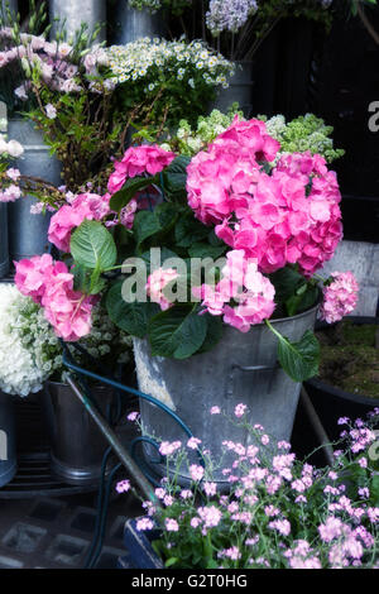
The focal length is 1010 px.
Q: I'd like to know the width of the large green leaf at (x=177, y=333). (in meters) Digits only.
A: 0.08
Q: Measure the straight-line distance from the large green leaf at (x=177, y=333) to the zinc flower pot at (x=221, y=388). (in meters) Digits only.
A: 0.13
Q: Give me the range from the camera to the bouquet of flowers at (x=198, y=248). (in meters) Digits only.
A: 1.71
Q: If I set the zinc flower pot at (x=221, y=388) beside the pink hydrangea flower head at (x=339, y=297), which one is bigger?
A: zinc flower pot
Q: What is the true 3D distance from the bouquet of flowers at (x=198, y=248) to the pink hydrangea flower head at (x=339, y=297)? (in meters) Digits only.
A: 0.30
Q: What is the longest measurement of the bouquet of flowers at (x=198, y=248)? (in meters) Digits only.
A: 0.55
